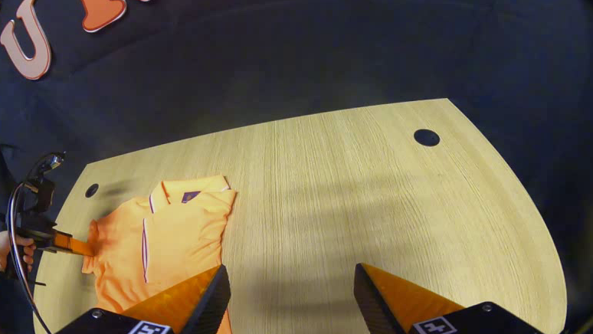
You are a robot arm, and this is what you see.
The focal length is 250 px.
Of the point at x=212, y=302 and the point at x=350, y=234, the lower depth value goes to the point at x=212, y=302.
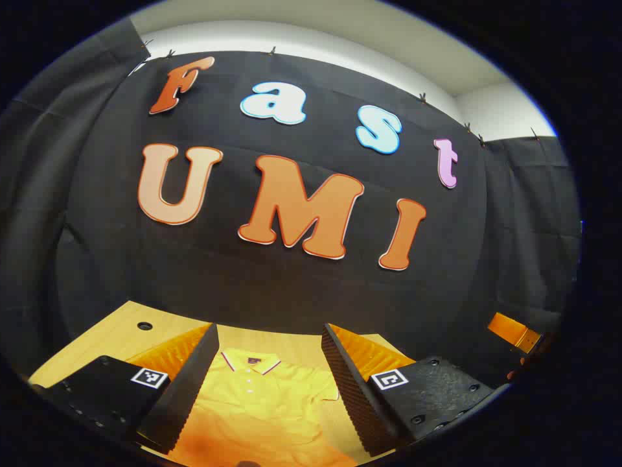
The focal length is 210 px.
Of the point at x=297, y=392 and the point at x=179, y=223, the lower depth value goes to the point at x=297, y=392.
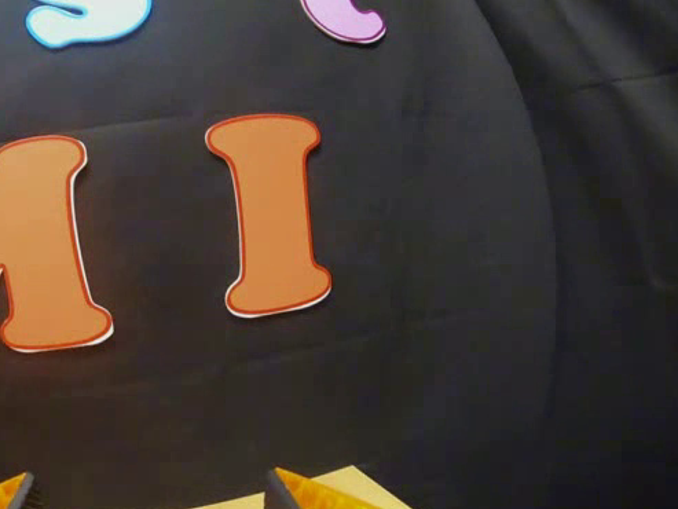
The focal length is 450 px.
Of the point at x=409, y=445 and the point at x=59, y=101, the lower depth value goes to the point at x=59, y=101.
